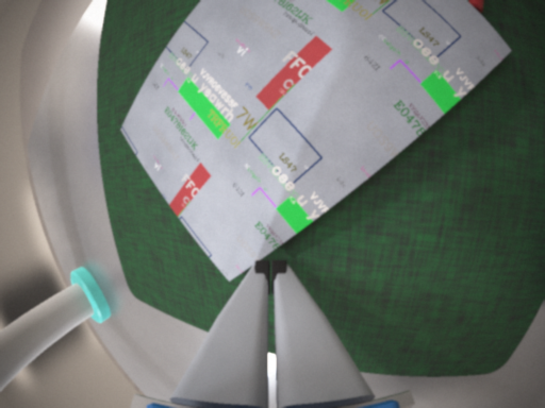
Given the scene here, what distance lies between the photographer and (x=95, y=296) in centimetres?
25.2

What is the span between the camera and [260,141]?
0.11m

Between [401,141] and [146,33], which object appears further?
[146,33]

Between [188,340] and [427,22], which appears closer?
[427,22]

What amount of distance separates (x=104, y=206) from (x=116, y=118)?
90mm

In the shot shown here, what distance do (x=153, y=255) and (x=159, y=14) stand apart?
0.619ft

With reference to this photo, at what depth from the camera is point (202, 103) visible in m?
0.11

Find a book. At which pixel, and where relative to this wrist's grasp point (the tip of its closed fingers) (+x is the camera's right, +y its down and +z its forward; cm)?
(295, 107), offset (1.1, -7.5, -2.8)

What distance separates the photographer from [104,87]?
15.8 cm

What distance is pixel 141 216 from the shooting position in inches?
6.82

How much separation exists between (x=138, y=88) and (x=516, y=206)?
0.798 feet

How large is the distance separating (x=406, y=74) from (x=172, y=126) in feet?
0.40

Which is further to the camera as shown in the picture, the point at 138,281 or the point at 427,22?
the point at 138,281

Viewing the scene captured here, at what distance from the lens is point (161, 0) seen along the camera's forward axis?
0.12 m

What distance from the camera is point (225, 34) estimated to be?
0.10 m

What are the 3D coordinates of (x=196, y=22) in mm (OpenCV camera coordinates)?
(-42, -100, 102)

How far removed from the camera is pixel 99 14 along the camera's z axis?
14.4 cm

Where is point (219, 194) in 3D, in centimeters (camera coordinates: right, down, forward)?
(-2.7, -0.5, 12.3)
